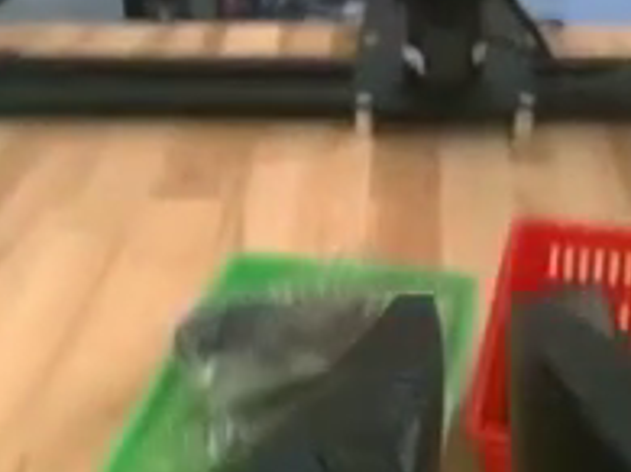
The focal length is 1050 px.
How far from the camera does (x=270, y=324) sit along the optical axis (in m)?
0.399

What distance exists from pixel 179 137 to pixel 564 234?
0.315m

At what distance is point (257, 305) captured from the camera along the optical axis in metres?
0.417

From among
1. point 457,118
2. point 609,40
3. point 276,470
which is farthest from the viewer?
point 609,40

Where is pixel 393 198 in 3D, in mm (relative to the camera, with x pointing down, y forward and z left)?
(-24, 634, -48)

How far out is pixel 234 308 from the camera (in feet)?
1.363

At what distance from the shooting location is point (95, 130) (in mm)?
731

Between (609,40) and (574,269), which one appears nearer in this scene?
(574,269)

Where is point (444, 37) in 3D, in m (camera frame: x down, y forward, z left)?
(-0.132, 0.684, -0.086)

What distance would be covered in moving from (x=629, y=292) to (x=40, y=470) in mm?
275

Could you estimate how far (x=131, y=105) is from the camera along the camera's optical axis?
2.431ft

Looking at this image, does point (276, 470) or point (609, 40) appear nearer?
point (276, 470)

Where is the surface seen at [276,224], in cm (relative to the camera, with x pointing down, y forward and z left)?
(-0.8, 61.5, 2.1)

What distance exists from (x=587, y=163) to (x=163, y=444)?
0.370m

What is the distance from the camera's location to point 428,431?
7.6cm

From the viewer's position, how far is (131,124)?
0.739 metres

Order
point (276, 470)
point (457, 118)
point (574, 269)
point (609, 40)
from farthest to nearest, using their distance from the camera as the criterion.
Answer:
point (609, 40) > point (457, 118) > point (574, 269) > point (276, 470)

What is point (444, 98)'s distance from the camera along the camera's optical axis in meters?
0.705

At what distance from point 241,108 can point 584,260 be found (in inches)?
12.43

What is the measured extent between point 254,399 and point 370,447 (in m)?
0.304

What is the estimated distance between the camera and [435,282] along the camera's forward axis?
0.455 meters

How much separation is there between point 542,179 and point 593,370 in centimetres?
57.4
